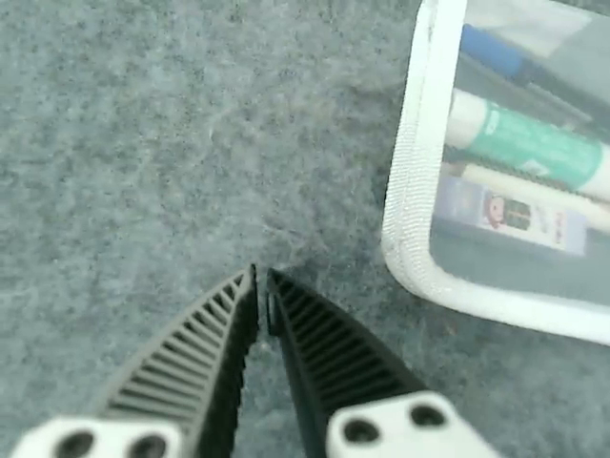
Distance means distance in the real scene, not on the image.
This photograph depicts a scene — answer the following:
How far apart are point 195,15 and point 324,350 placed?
5.54 inches

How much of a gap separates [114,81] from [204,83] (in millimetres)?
33

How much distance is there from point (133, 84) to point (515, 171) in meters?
0.147

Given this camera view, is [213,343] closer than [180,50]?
Yes

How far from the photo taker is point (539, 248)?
0.158 meters

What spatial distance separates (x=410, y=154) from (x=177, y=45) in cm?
9.8

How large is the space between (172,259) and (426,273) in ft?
0.287

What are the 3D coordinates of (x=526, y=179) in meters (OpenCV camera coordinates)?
(0.083, -0.020, 0.161)

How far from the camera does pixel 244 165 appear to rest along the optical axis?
0.159 meters

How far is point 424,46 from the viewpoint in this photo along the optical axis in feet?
0.539

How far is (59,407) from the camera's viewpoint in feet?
0.459

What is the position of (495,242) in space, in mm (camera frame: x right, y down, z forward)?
(69, 3, 157)

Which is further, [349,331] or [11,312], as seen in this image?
[11,312]

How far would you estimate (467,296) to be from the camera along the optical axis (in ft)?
0.471

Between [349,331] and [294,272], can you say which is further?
[294,272]

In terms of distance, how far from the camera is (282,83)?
0.165 meters

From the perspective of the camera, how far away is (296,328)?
108 millimetres

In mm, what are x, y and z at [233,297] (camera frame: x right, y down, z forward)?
(-20, 18, 120)

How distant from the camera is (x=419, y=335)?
0.156 metres

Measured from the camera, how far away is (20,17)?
165mm
